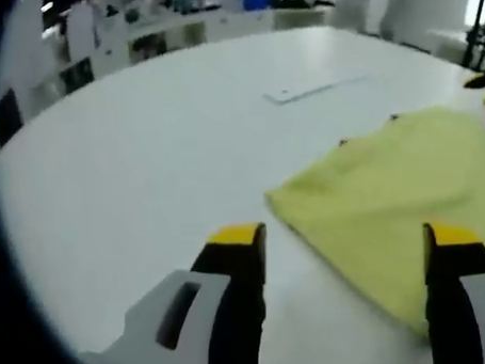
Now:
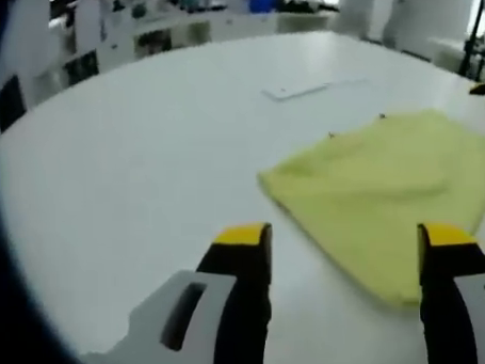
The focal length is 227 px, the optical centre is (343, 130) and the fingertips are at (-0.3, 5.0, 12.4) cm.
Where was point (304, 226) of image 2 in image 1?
[320, 252]
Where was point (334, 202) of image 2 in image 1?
[350, 222]
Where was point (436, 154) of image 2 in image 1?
[453, 158]
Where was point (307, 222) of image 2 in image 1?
[323, 247]
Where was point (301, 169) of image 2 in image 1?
[311, 184]
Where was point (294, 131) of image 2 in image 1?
[300, 139]
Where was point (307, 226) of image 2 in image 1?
[324, 252]
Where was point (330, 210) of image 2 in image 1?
[349, 232]
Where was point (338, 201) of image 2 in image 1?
[354, 220]
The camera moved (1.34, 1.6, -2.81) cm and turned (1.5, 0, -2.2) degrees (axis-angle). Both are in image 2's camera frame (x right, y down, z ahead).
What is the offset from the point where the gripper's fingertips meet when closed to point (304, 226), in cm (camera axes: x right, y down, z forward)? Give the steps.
Same point in image 1: (320, 252)
Lens distortion: too large to triangulate
Estimated depth ≈ 18.9 cm
Right of the camera ≈ -3.5 cm
Down from the camera ≈ 8.7 cm
From the fingertips = (right, down, depth) − fingertips = (-3.5, 8.7, 18.9) − (-0.3, 5.0, 12.4) = (-3.2, 3.7, 6.5) cm
Between the fingers? no
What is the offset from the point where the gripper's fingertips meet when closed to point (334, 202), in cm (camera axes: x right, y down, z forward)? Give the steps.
Same point in image 1: (350, 222)
Lens distortion: too large to triangulate
Estimated depth ≈ 21.9 cm
Right of the camera ≈ -0.9 cm
Down from the camera ≈ 7.2 cm
From the fingertips = (right, down, depth) − fingertips = (-0.9, 7.2, 21.9) − (-0.3, 5.0, 12.4) = (-0.6, 2.2, 9.5) cm
Between the fingers? no
